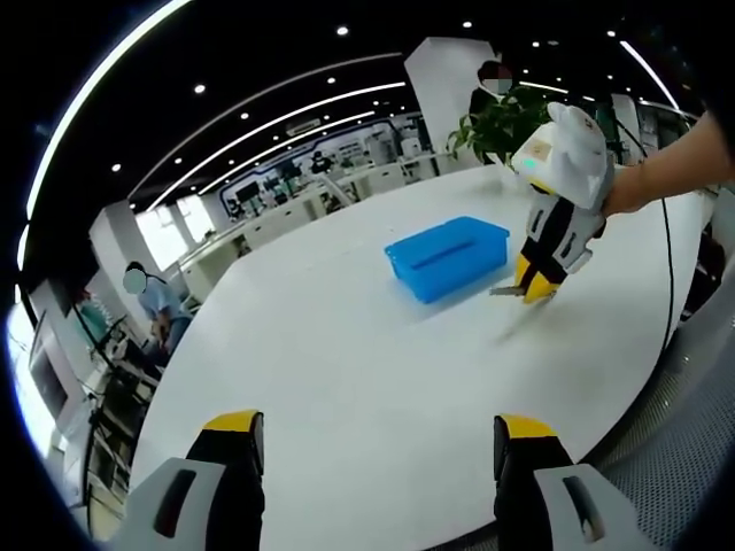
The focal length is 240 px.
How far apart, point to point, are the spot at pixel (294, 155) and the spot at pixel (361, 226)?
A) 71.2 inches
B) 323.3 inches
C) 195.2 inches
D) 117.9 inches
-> C
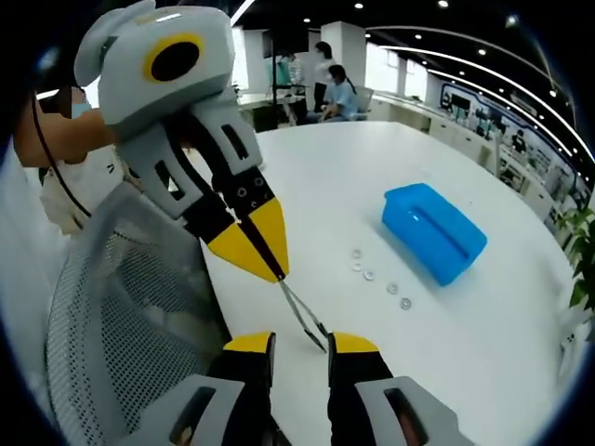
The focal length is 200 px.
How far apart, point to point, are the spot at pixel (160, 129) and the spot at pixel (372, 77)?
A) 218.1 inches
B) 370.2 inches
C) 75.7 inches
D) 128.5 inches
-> A
